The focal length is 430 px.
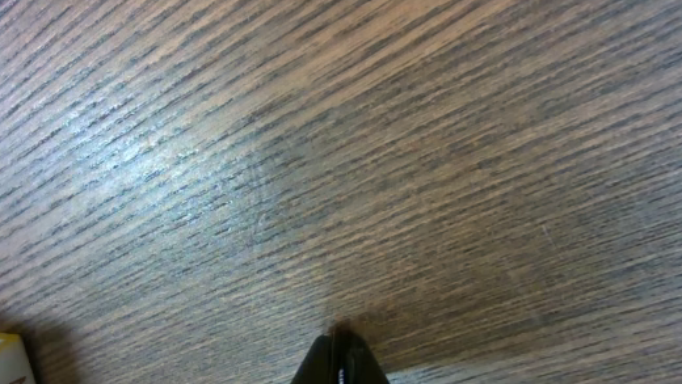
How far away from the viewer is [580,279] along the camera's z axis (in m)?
0.083

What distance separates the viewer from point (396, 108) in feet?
0.266

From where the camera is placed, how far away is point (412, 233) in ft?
0.285

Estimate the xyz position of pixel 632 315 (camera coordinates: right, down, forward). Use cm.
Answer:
(5.7, 2.4, 8.3)

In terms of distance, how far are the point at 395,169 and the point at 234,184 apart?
0.035 meters

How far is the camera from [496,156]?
8.0cm

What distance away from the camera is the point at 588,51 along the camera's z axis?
7.3 centimetres

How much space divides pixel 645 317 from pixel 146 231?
108 mm

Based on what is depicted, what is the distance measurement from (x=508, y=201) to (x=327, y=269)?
1.56 inches

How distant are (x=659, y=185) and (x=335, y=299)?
66 mm

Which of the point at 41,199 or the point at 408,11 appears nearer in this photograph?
the point at 408,11

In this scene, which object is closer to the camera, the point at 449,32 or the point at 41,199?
the point at 449,32

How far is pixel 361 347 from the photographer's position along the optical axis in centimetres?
8.4

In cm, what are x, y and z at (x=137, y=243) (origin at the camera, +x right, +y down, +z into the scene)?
(-4.8, 1.2, 10.0)

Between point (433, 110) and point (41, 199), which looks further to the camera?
point (41, 199)

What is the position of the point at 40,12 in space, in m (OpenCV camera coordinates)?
(-0.064, -0.038, 0.090)

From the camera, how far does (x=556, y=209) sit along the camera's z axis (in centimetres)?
8.0

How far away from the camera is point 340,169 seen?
86 millimetres

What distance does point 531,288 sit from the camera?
85 millimetres

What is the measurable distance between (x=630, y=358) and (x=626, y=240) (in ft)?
0.084

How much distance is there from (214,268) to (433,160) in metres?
0.055
